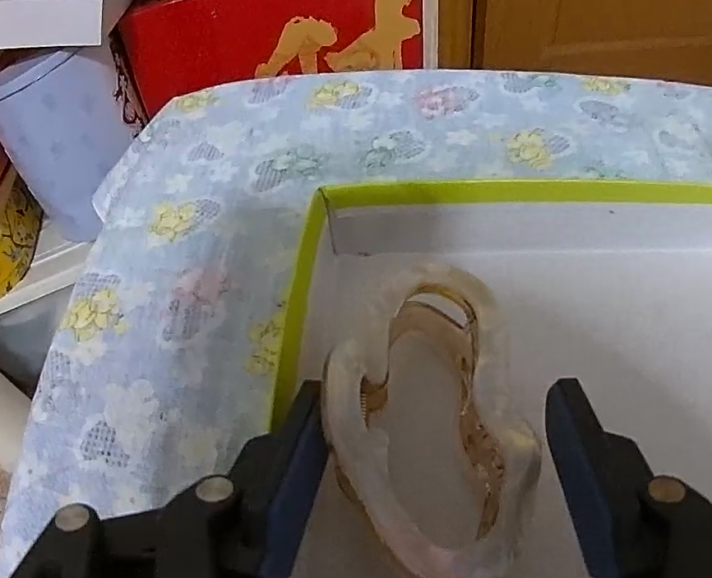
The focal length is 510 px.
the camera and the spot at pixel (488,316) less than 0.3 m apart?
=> yes
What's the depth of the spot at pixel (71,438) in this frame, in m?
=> 0.159
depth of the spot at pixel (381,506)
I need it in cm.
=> 10.1
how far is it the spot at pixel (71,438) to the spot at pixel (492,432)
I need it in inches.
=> 5.8
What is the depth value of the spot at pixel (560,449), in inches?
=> 3.8
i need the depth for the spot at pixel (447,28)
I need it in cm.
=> 79.0
